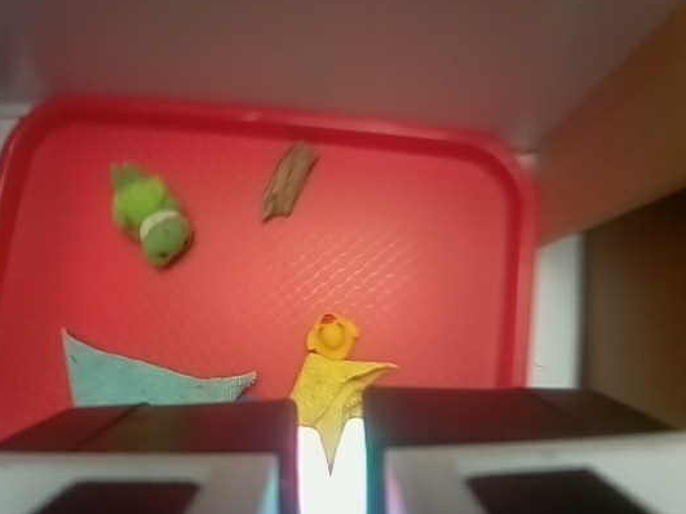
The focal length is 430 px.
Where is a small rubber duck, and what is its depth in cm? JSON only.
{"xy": [332, 333], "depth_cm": 28.6}
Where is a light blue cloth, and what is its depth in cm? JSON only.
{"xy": [106, 379], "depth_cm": 29.8}
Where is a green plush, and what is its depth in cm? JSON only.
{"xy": [146, 211], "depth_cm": 29.4}
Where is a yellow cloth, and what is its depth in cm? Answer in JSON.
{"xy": [330, 385], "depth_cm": 27.8}
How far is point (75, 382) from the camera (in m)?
0.298
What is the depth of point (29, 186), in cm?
32.5
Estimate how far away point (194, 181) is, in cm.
32.0
